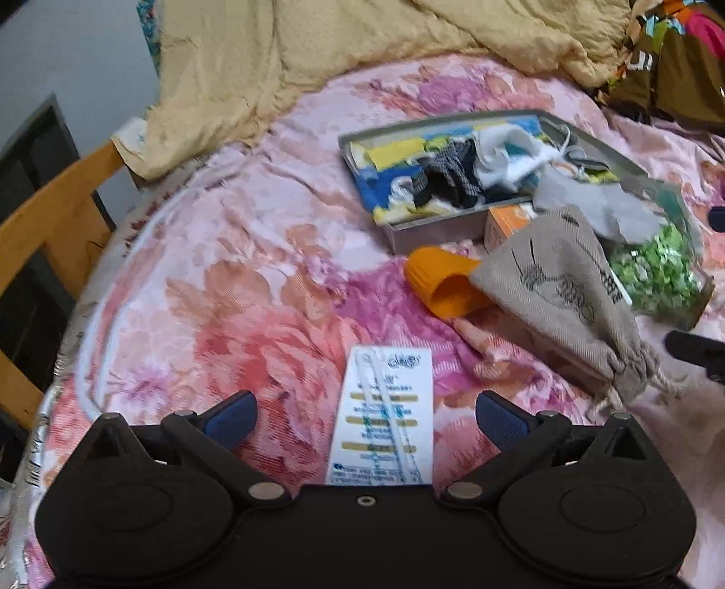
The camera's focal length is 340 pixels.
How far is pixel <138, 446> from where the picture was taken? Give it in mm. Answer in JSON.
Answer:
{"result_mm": 67}
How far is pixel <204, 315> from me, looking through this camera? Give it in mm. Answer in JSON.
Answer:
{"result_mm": 193}
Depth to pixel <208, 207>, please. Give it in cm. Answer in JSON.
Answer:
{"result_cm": 31.9}
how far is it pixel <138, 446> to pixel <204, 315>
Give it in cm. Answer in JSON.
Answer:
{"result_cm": 13.6}
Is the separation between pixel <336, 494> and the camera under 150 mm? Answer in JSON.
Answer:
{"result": true}
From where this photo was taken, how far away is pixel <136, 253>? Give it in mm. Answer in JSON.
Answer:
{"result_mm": 263}
